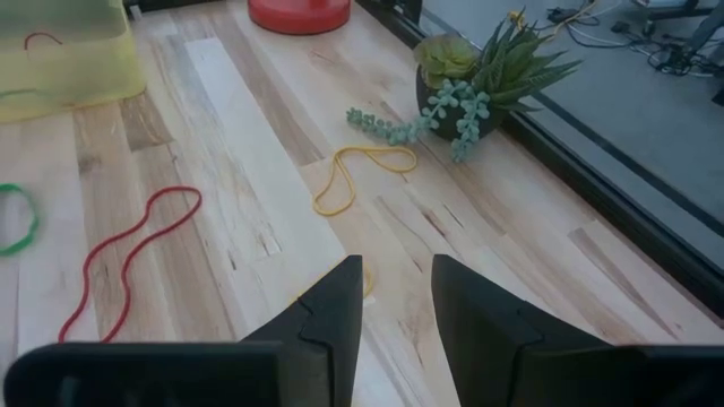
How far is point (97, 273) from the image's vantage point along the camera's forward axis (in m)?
0.267

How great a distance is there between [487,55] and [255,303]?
27.7 centimetres

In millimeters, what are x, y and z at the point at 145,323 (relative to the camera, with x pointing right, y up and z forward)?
(-148, -80, 247)

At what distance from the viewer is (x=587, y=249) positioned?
31.0 centimetres

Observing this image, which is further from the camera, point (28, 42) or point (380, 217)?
point (28, 42)

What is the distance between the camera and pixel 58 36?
1.471 feet

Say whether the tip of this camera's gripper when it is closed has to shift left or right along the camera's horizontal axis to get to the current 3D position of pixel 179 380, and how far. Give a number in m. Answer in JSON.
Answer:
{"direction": "left", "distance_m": 0.029}

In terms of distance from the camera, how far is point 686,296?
288mm

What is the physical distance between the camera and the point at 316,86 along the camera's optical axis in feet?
1.413

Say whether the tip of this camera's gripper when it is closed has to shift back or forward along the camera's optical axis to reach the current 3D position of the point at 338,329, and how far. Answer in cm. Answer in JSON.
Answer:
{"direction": "back", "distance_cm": 4.5}

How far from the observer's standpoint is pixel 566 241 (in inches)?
12.36

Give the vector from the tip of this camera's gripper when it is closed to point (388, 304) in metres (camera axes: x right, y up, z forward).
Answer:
(0.007, -0.053, 0.159)

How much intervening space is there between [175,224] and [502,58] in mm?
304

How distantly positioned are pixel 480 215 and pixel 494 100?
0.333 ft

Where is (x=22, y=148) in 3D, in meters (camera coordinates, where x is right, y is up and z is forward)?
(-0.317, 0.053, 0.338)

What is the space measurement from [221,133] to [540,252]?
316mm

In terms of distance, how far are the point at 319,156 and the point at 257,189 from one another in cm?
6.9

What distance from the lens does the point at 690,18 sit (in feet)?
8.091

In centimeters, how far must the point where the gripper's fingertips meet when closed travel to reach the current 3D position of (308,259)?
18.7

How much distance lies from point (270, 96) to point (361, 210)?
7.37 inches

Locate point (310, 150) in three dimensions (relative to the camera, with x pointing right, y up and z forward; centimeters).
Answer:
(-5.3, 5.4, 36.2)

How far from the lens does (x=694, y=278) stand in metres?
0.290

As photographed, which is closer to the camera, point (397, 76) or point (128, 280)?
point (128, 280)

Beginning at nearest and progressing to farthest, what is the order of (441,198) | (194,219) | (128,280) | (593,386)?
(593,386), (128,280), (194,219), (441,198)

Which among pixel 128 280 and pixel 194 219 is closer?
pixel 128 280

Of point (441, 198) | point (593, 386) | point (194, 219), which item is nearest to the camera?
point (593, 386)

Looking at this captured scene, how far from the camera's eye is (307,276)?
278mm
